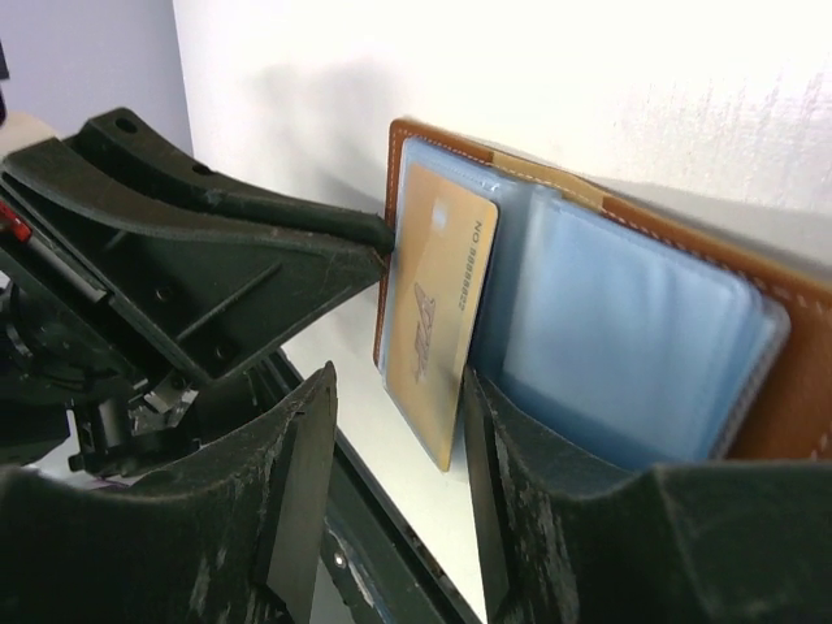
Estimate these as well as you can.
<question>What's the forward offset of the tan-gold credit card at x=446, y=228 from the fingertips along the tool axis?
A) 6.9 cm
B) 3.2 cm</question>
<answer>B)</answer>
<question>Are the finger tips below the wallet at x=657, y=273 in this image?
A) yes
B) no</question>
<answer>A)</answer>
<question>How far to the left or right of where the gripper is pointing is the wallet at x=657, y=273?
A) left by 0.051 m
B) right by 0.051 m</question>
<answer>B)</answer>
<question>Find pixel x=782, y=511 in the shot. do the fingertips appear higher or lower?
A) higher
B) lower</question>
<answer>A)</answer>
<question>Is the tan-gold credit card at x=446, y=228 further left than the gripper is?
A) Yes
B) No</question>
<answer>B)</answer>
